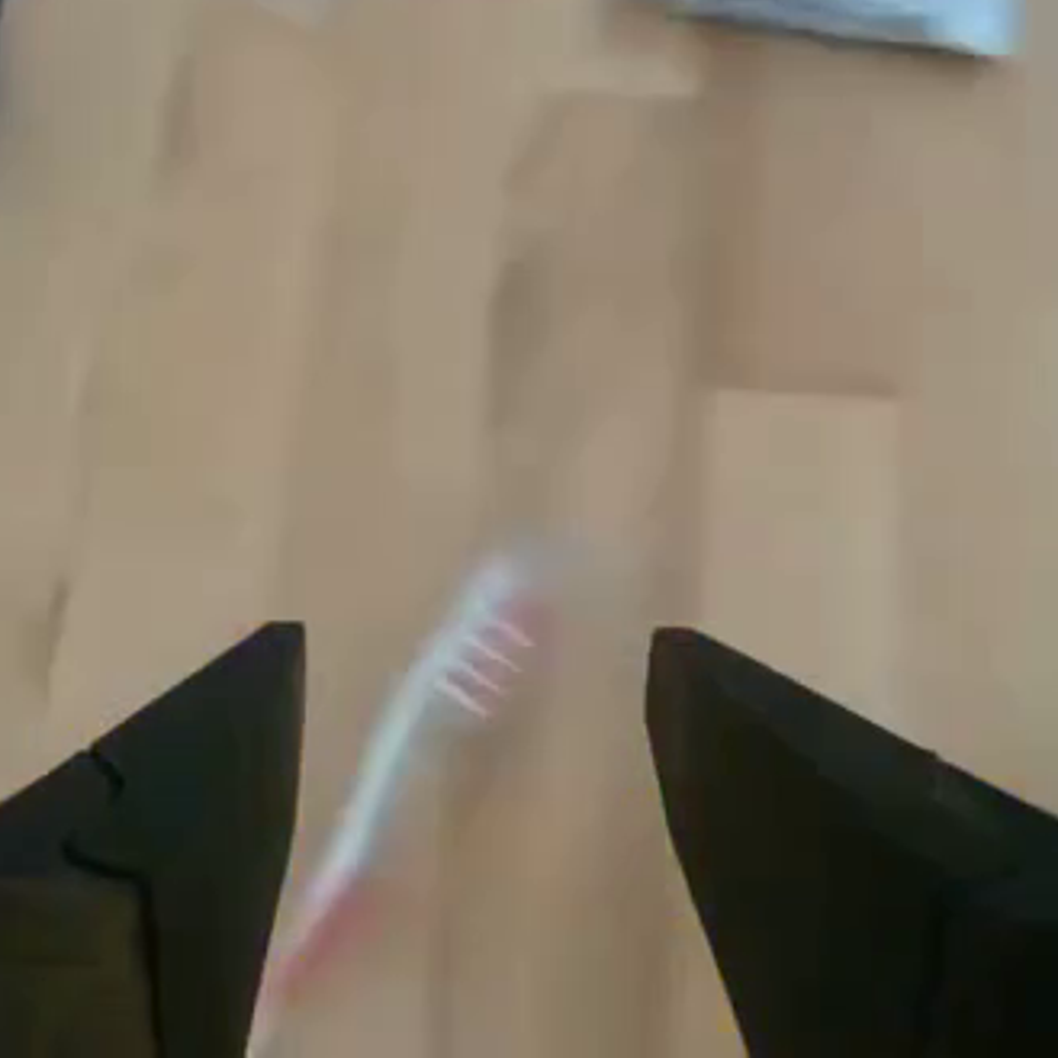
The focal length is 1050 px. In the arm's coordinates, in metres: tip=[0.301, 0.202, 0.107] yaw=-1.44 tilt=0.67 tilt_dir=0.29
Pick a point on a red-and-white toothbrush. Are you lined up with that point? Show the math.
Red-and-white toothbrush: at (416, 744)
Spot straight below the gripper: (521, 739)
Offset right in the image ≈ -0.022 m
Offset up in the image ≈ -0.001 m
Image right, in the arm's axes = (cos(yaw), sin(yaw)) = (cos(-1.44), sin(-1.44)) = (0.130, -0.991)
Image up, in the arm's axes = (-sin(yaw), cos(yaw)) = (0.991, 0.130)
Move = offset right × image right + offset up × image up = -0.022 × (0.130, -0.991) + (-0.001) × (0.991, 0.130) = (-0.004, 0.022) m
Target = tip + move = (0.301, 0.202) + (-0.004, 0.022) = (0.297, 0.224) m
Distance to move = √((-0.004)² + 0.022²) = 0.022 m
Lined up (within 0.02 m)? 0.022 ≥ 0.02, so no
